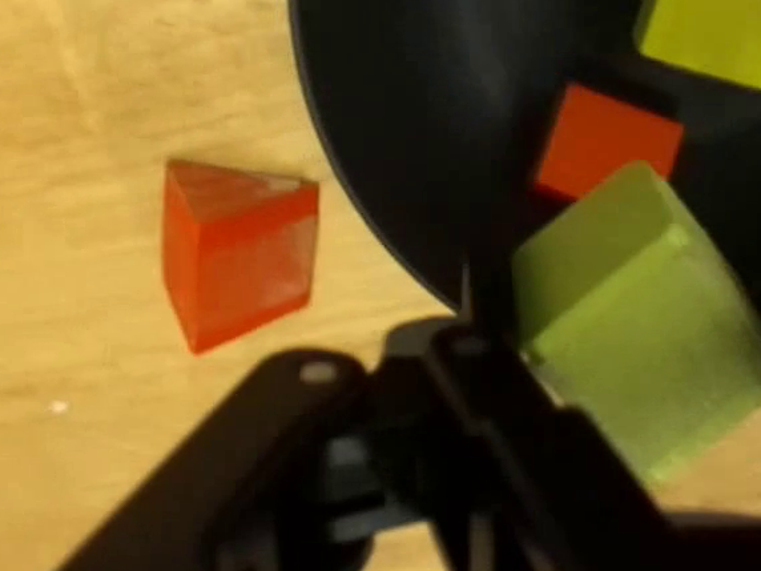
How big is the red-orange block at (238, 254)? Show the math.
Physical span ≈ 4.7 cm
Edge pixels: (235, 337), (242, 171)
Span in pixels = √((242 - 235)² + (337 - 171)²) = 166 px
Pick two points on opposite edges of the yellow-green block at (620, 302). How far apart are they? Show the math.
Physical span ≈ 4.5 cm
Edge pixels: (556, 219), (723, 435)
Span in pixels = √((723 - 556)² + (435 - 219)²) = 273 px
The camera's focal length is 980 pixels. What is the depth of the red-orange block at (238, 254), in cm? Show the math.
Depth = focal length · physical span / span in pixels = 980 · 4.7 / 166 = 27.7 cm
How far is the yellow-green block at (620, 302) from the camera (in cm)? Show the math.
Depth = focal length · physical span / span in pixels = 980 · 4.5 / 273 = 16.2 cm
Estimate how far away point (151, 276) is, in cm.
30.1
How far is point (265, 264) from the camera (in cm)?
27.4
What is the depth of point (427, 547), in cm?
33.1
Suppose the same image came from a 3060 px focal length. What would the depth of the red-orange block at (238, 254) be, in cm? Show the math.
Depth = focal length · physical span / span in pixels = 3060 · 4.7 / 166 = 86.6 cm
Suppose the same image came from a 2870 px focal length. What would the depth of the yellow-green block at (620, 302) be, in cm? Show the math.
Depth = focal length · physical span / span in pixels = 2870 · 4.5 / 273 = 47.3 cm
